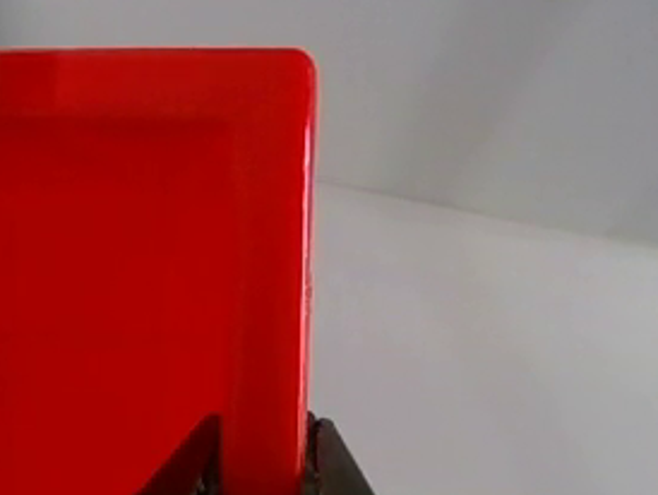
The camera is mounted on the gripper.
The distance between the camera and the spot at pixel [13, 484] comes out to 165 mm.
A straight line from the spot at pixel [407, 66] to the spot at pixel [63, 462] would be 530 mm long.
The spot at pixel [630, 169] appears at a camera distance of 743 mm.
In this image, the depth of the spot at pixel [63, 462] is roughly 166 mm.
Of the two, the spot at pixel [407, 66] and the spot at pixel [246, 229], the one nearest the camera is the spot at pixel [246, 229].
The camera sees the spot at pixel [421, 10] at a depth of 614 mm.
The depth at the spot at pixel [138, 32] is 650 mm.
